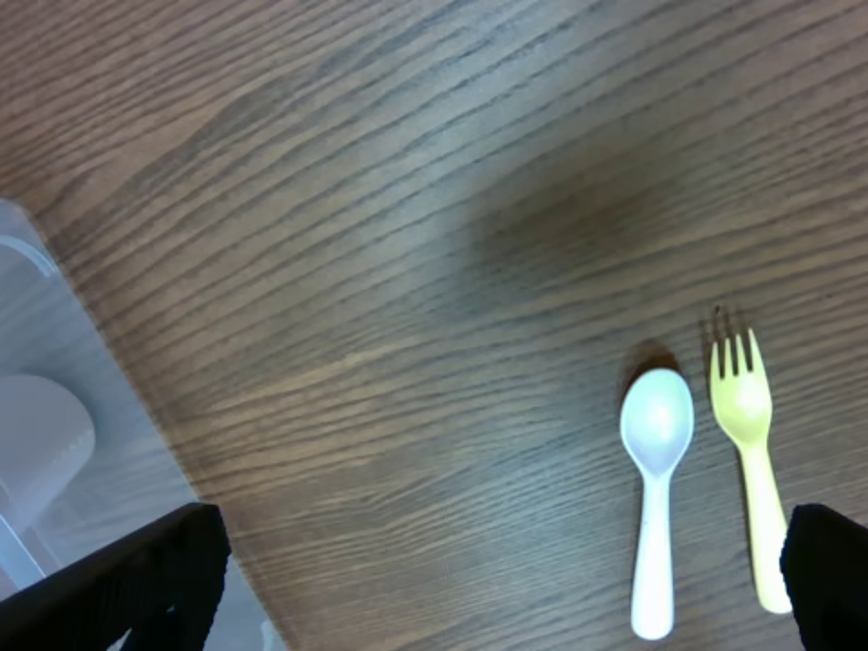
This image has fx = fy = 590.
Checking: how far is the green fork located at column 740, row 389 from my camera right now?
Answer:
258 mm
Checking: how far is the white spoon from my camera right now?
Answer:
259 mm
Where is the green fork left-right relative to the gripper fingers, and how far?
Answer:
107 mm right
Would the tool's pointing direction hit within 41 mm of the white spoon? Return a boolean.
Answer:
False
